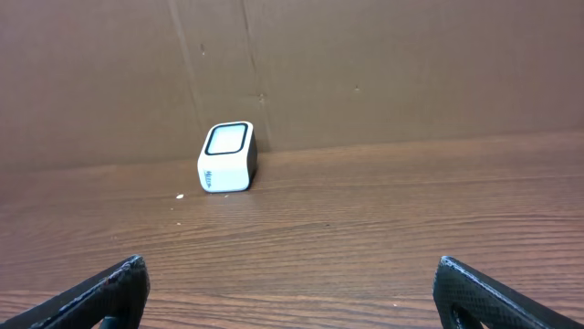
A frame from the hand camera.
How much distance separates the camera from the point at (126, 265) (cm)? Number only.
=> 8.4
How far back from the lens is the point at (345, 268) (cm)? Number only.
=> 32.8
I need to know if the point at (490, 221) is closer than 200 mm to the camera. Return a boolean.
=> False
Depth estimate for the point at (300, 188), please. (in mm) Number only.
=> 496
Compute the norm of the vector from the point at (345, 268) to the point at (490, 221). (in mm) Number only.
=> 192
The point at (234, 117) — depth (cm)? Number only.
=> 63.6
